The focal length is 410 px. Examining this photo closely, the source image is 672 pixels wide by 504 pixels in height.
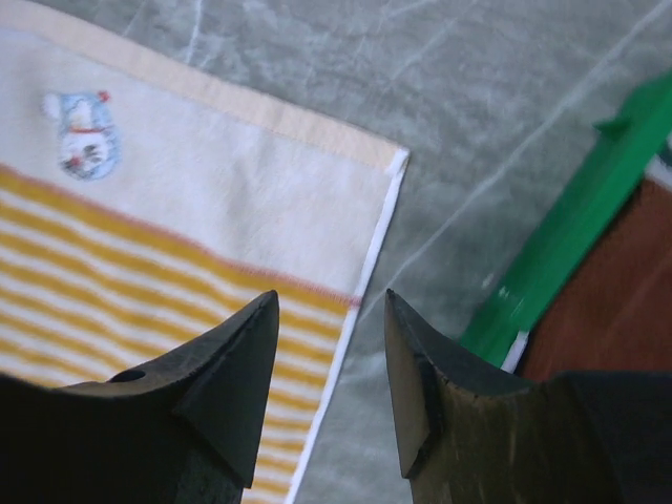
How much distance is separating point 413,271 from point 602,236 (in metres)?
0.096

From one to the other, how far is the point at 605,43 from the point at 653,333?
0.151 meters

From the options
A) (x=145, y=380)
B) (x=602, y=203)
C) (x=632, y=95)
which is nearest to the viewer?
(x=145, y=380)

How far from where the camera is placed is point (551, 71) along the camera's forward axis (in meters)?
0.218

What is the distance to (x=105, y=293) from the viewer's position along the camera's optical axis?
244mm

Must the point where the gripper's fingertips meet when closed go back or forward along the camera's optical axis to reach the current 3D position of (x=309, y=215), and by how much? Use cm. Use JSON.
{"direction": "forward", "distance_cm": 8.5}

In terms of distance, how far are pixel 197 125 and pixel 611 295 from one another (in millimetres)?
226

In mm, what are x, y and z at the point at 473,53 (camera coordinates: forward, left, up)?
(217, -68, 104)

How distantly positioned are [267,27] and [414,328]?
186 mm

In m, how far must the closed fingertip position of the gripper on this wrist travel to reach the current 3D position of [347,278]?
0.092

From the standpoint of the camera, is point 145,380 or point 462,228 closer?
point 145,380

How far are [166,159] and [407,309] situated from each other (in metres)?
0.174

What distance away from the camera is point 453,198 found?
0.231m

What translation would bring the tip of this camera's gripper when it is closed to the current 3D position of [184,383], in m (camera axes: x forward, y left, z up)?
(-0.080, 0.022, -0.004)

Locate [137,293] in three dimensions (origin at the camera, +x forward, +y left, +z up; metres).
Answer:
(0.244, 0.123, -0.026)

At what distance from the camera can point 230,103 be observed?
0.224m

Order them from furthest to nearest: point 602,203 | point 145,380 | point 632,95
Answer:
point 632,95
point 602,203
point 145,380

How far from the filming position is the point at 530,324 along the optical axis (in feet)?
0.582

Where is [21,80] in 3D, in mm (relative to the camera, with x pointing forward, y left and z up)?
(224, 177, 93)

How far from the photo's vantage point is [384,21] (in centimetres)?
21.5

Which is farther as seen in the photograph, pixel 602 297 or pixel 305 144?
pixel 305 144

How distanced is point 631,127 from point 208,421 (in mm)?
195

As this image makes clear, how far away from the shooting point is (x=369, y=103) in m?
0.223

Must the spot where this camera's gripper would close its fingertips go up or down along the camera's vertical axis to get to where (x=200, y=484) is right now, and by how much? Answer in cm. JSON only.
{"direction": "down", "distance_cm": 2.5}

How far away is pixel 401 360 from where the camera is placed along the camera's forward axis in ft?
0.332

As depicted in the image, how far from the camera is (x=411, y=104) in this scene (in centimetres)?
22.2
